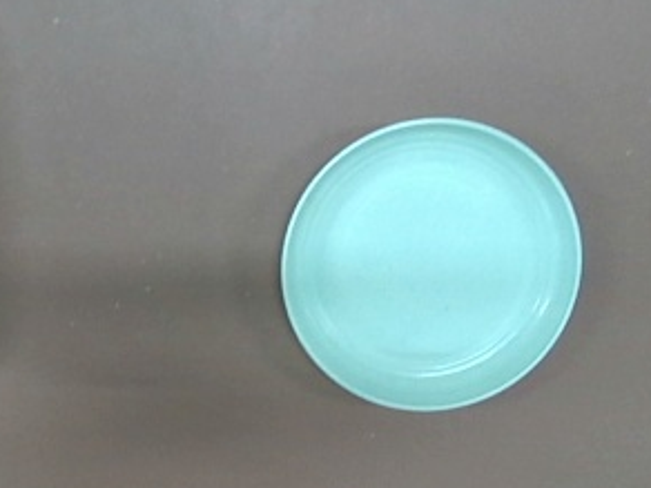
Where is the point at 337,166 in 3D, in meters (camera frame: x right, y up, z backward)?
(0.007, 0.051, -0.574)

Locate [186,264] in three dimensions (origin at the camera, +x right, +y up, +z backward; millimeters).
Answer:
(-97, -14, -593)

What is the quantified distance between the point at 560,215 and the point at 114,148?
0.984 feet

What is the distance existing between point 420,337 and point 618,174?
6.80 inches

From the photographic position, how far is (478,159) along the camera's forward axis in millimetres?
587

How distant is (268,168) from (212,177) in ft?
0.12

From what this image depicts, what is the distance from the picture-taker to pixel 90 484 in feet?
2.02

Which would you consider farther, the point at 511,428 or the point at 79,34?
the point at 511,428

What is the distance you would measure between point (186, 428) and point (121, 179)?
0.608ft

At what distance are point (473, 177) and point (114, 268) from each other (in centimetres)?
25.2

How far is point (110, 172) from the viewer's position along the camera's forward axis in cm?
57.7

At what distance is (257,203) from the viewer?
589mm

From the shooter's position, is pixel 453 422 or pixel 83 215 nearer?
pixel 83 215

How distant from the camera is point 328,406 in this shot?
0.62 meters

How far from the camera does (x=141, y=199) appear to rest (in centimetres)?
58.2

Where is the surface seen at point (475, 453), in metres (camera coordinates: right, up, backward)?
(0.108, -0.152, -0.635)

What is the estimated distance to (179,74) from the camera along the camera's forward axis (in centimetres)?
56.9

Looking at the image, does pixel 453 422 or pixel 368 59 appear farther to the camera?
pixel 453 422

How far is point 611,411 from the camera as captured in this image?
2.090 feet

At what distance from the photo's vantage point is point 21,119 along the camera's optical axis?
56.6 centimetres

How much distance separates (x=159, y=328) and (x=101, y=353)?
0.149ft
